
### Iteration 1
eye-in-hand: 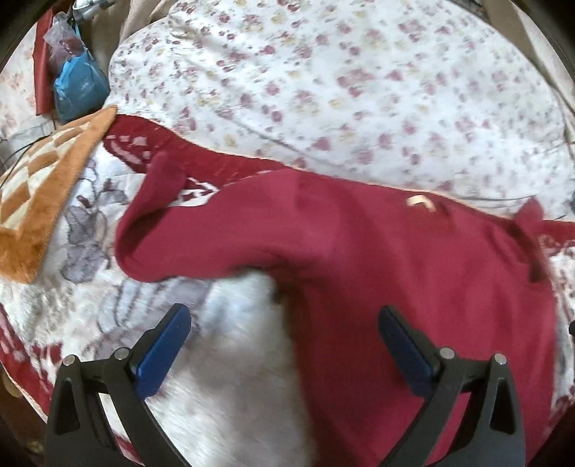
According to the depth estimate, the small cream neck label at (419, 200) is 28.6 cm from the camera.
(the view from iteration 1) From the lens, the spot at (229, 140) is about 37.6 cm away.
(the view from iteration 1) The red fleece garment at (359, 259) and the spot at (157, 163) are 26.3 cm apart.

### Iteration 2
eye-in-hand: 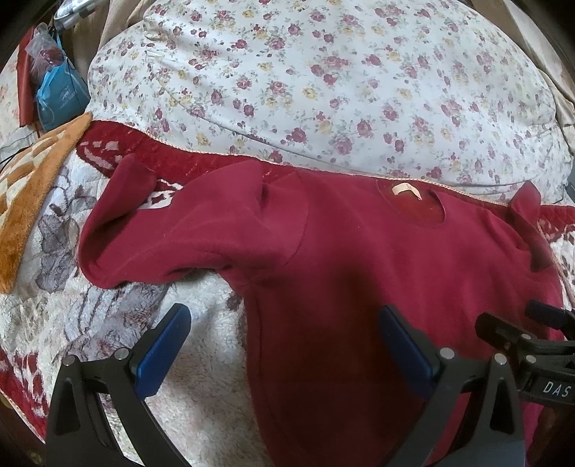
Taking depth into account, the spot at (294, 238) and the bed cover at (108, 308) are 16.7 cm apart.

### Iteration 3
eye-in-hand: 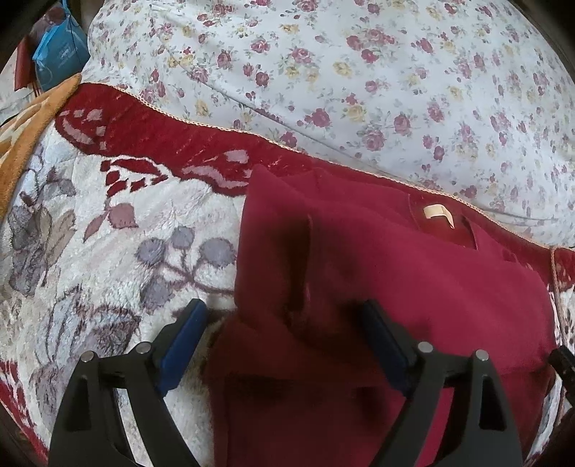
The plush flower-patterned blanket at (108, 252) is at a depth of 14.3 cm.

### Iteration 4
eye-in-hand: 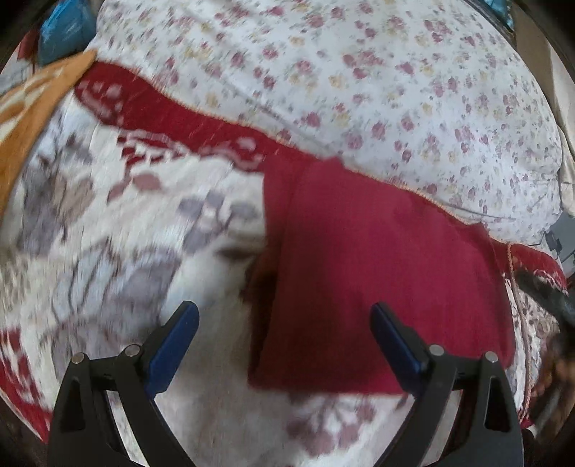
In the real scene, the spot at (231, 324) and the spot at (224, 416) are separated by 6.4 cm, point to point.
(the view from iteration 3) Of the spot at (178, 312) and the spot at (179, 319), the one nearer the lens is the spot at (179, 319).
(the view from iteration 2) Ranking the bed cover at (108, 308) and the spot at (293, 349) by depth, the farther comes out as the bed cover at (108, 308).
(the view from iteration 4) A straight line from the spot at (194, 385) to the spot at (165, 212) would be 13.6 cm long.
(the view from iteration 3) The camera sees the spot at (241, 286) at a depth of 11.3 cm.
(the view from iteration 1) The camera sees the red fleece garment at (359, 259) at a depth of 18.2 cm.
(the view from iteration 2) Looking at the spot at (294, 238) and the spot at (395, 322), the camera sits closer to the spot at (395, 322).
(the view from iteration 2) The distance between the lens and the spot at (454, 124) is 28.1 cm.
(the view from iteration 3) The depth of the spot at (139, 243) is 13.4 cm.
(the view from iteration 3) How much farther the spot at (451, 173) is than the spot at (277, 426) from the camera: 16.2 cm.
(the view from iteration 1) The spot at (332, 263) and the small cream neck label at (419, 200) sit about 21.7 cm from each other.
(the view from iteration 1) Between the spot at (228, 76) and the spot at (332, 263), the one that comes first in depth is the spot at (332, 263).
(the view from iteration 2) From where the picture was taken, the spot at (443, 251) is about 18.0 cm away.
